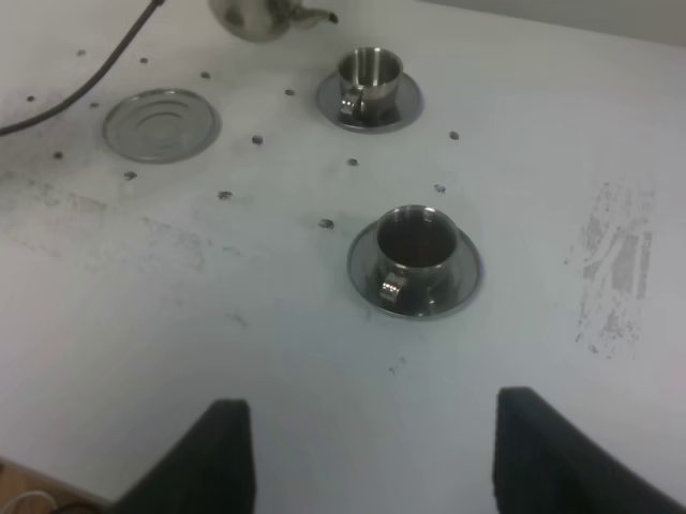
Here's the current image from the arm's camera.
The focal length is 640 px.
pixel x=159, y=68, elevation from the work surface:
0.0 centimetres.
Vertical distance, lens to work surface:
35.8 centimetres.
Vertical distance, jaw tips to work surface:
24.7 centimetres.
